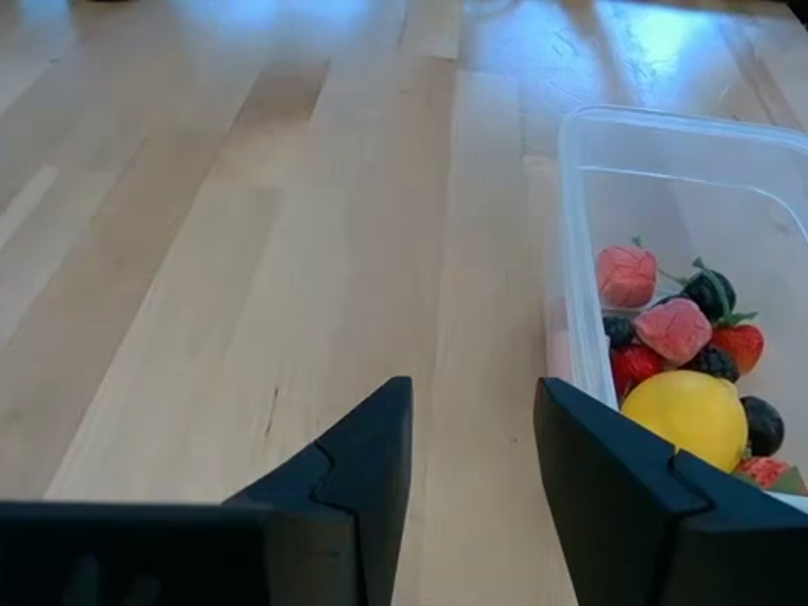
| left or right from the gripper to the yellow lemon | Right. |
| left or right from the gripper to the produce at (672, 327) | Right. |
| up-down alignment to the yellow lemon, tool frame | Down: 56 millimetres. |
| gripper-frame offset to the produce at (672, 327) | Right: 107 millimetres, down: 37 millimetres, forward: 134 millimetres. |
